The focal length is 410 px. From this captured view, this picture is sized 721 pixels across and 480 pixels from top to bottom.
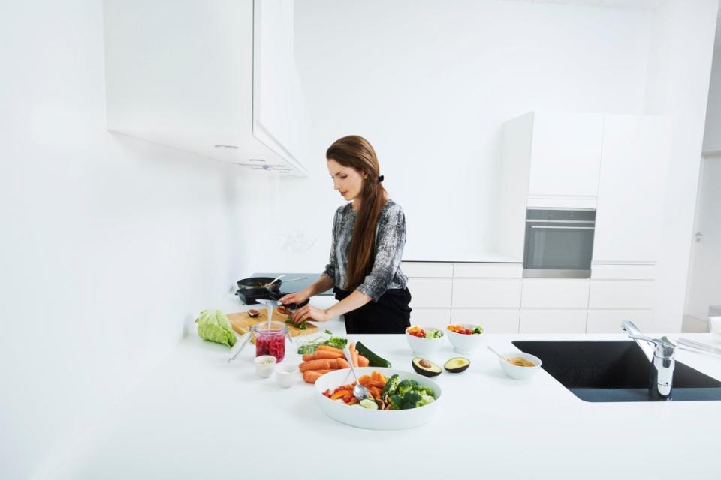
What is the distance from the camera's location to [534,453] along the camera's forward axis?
855mm

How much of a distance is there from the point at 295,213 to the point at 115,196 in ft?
8.80

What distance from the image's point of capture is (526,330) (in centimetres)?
343

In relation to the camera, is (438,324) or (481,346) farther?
(438,324)

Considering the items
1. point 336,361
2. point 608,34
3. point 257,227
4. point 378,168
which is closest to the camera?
point 336,361

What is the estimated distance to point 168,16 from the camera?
33.7 inches

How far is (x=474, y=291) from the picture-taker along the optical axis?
10.9ft

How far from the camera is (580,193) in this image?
333 centimetres

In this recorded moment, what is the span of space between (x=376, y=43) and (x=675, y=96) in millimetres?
2572

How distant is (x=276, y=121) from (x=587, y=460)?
108 centimetres

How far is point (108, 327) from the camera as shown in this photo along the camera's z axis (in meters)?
0.96

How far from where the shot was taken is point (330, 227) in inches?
144

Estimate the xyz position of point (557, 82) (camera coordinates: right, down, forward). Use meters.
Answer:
(1.77, -1.41, 3.71)

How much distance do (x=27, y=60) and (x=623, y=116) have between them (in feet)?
12.3

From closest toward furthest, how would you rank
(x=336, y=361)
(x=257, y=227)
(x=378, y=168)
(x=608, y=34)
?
(x=336, y=361), (x=378, y=168), (x=257, y=227), (x=608, y=34)

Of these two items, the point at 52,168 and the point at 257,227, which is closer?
the point at 52,168

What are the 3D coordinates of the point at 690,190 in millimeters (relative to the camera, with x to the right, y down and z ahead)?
(2847, -431, 3566)

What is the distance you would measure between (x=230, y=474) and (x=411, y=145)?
10.6 ft

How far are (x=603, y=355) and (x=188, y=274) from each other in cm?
160

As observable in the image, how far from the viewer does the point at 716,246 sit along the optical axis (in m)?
4.51

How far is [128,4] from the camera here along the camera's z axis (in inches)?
34.7

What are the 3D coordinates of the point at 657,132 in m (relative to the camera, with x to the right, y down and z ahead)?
(2.39, -0.87, 3.33)

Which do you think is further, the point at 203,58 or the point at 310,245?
the point at 310,245
